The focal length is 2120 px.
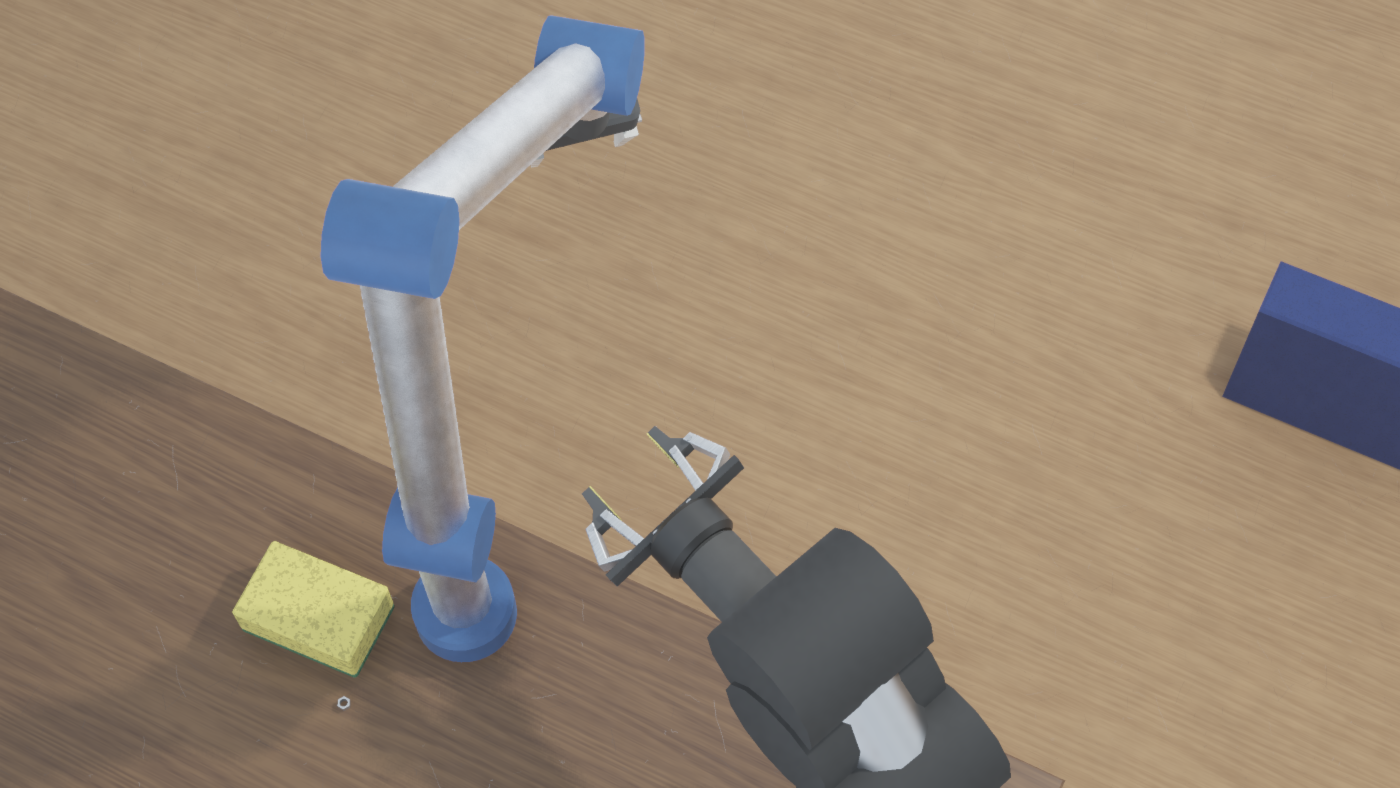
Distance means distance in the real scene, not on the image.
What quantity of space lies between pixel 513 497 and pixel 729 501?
27.0 centimetres

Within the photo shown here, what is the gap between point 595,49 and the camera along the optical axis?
1569 millimetres

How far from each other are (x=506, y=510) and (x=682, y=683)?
0.93 metres

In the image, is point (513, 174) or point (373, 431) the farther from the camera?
point (373, 431)

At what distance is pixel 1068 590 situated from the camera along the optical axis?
2579 mm

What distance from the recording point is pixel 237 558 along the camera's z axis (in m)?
1.81

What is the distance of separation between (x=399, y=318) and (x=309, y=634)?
45.5 cm

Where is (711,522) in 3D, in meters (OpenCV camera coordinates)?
(0.009, 0.095, 1.569)

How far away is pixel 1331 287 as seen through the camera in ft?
8.23

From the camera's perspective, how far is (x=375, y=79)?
2.95 meters

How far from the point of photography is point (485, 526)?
63.82 inches

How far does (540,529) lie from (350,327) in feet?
1.28

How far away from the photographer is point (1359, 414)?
101.56 inches

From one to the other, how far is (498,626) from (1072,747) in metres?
0.98

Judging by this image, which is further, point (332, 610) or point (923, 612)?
point (332, 610)

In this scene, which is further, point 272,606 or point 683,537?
point 272,606

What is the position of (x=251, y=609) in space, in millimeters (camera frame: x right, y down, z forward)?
(-369, 178, 1747)

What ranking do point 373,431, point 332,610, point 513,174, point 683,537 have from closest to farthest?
point 513,174, point 683,537, point 332,610, point 373,431

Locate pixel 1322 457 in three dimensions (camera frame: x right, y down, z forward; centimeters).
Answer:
(77.9, 7.9, 265.4)

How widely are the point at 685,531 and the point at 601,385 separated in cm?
117.0

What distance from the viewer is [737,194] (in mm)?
2853

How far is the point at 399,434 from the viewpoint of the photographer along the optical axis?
1.49m

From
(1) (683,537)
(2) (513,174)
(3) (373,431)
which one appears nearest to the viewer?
(2) (513,174)
